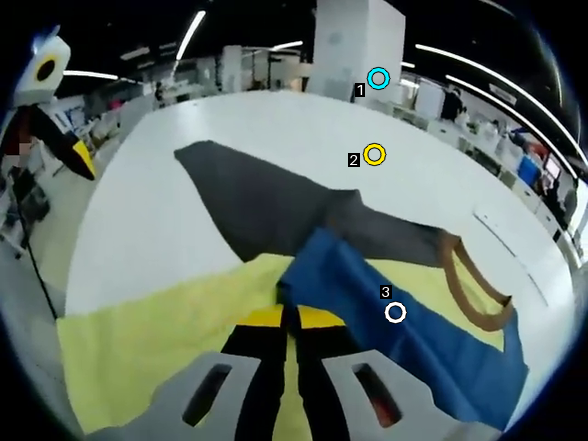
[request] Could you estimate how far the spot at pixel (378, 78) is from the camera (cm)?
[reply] ~197 cm.
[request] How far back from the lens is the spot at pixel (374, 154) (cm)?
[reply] ~35 cm.
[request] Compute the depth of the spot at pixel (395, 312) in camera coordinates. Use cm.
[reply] ~11 cm.
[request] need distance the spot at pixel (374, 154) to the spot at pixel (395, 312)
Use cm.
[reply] ~33 cm.
